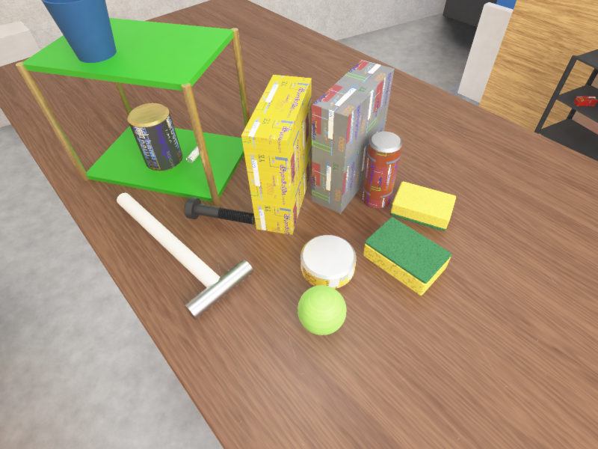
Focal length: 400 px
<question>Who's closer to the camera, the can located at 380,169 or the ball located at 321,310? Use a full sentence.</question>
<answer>Between the can located at 380,169 and the ball located at 321,310, the one more in the foreground is the ball.</answer>
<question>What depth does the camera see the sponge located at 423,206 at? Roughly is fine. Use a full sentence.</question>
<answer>Along the camera's viewing axis, the sponge located at 423,206 is 67 centimetres out.</answer>
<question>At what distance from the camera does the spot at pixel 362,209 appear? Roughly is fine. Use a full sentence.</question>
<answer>The distance from the camera to the spot at pixel 362,209 is 71 centimetres.</answer>
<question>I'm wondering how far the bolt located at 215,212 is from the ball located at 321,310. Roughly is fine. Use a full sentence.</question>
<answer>The Euclidean distance from the ball located at 321,310 to the bolt located at 215,212 measures 27 centimetres.</answer>
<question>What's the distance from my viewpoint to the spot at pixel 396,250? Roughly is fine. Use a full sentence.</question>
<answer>The estimated depth of the spot at pixel 396,250 from the camera is 60 centimetres.</answer>
